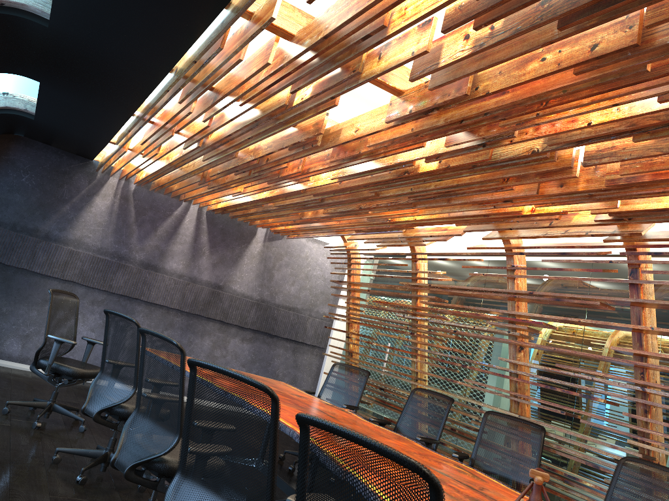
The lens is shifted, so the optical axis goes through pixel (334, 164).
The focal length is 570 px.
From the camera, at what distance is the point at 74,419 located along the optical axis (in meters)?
6.00

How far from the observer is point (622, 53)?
2.50m

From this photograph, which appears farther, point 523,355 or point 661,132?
point 523,355

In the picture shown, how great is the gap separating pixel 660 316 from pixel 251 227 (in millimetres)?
6235

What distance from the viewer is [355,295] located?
8713 mm

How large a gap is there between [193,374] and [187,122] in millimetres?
2870

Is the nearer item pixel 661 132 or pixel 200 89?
pixel 661 132

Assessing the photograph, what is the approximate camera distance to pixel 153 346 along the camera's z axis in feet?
11.8

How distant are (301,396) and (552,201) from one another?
3410 millimetres

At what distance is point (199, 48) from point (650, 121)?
2.67 meters

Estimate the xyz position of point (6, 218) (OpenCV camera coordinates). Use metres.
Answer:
(-4.61, 0.75, 8.05)

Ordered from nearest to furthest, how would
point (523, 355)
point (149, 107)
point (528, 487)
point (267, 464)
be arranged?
point (267, 464)
point (528, 487)
point (149, 107)
point (523, 355)

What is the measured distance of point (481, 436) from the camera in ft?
17.3

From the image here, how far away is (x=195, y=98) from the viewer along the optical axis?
4399 mm

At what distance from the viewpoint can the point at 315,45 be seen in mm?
3100

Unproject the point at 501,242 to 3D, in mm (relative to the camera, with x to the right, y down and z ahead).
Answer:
(2247, 1056, 7712)

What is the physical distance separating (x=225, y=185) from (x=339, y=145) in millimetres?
2973

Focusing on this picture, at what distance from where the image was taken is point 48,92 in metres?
5.71

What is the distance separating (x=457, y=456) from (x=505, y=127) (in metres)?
3.09

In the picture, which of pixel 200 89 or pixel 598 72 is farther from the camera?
pixel 200 89

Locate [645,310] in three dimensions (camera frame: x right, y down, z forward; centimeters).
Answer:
(254, 119, 468)

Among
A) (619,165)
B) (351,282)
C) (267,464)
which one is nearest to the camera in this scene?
(267,464)

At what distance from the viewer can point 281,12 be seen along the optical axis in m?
3.41
